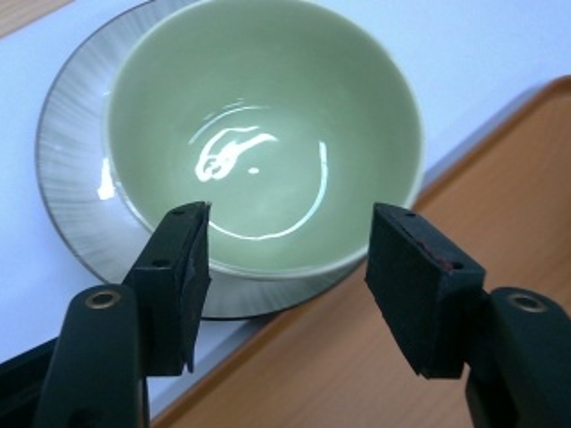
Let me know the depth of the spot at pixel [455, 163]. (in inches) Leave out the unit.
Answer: 8.7
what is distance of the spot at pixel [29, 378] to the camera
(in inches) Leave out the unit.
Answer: 2.4
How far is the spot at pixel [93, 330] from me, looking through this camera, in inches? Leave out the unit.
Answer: 2.3
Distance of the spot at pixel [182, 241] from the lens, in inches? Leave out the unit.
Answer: 3.2
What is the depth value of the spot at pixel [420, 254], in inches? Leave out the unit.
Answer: 3.2
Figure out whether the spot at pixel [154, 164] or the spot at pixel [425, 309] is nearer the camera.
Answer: spot at pixel [425, 309]
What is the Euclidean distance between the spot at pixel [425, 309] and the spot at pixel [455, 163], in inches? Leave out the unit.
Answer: 6.4
